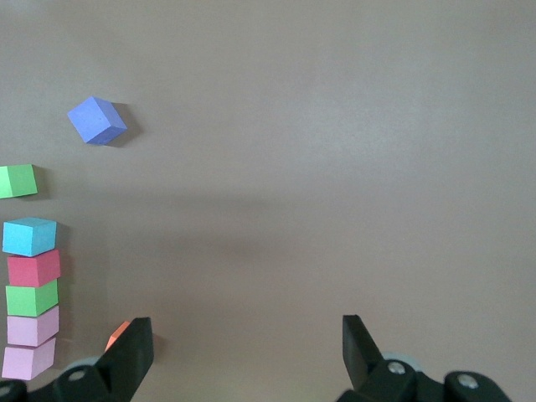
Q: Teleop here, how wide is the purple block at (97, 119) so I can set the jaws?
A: 8.1 cm
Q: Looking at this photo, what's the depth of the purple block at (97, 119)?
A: 57.0 cm
